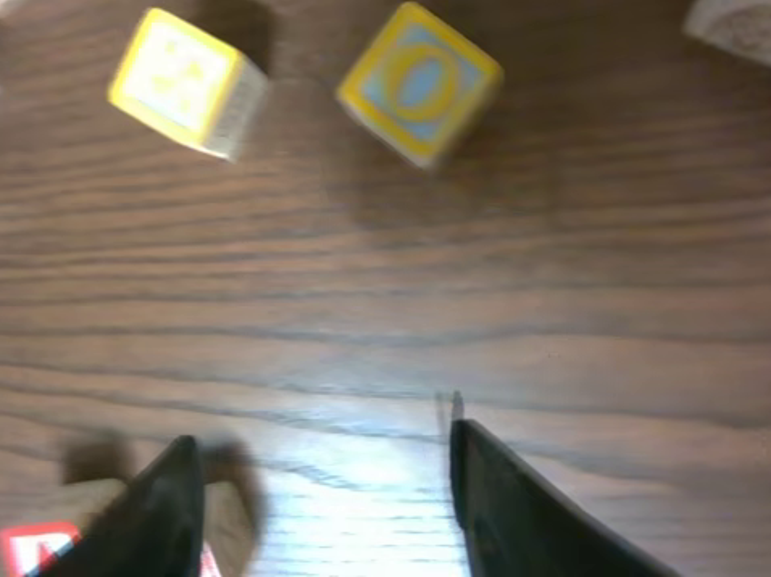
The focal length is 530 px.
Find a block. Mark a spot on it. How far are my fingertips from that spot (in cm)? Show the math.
Where the fingertips would meet: at (313, 476), depth ≈ 9.5 cm
Block: at (187, 86), depth ≈ 14.6 cm
Forward = object depth - fingertip depth = 14.6 - 9.5 = 5.1 cm
Right of the fingertips ≈ -3.5 cm
Down from the fingertips ≈ -9.0 cm
Straight-line distance = √(forward² + right² + down²) = √(5.1² + (-3.5)² + (-9.0)²) = 10.9 cm
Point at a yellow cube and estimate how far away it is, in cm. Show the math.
Position in the image: (421, 84)
Opposite edges: (382, 137), (459, 34)
Apparent size = √((459 - 382)² + (137 - 34)²) = 129 px
Real size ≈ 3.1 cm
Distance from the camera = focal length · real size / apparent size = 530 · 3.1 / 129 = 12.7 cm
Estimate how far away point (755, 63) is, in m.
0.144
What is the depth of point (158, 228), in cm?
18.6
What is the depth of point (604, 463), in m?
0.164
